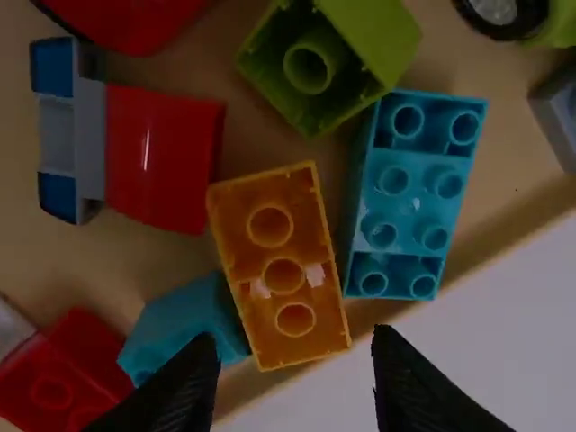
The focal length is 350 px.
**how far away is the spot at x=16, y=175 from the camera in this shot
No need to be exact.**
The camera is 11cm from the spot at x=16, y=175.

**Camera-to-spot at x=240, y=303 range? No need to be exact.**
I'd estimate 10cm.

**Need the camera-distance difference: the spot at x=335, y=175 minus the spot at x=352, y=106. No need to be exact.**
Around 3cm deeper.

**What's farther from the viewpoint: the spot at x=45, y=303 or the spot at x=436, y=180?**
The spot at x=45, y=303 is deeper.

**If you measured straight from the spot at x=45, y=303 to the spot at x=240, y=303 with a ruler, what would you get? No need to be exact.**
Somewhere around 8cm.

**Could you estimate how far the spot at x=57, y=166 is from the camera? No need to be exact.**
Approximately 9cm.

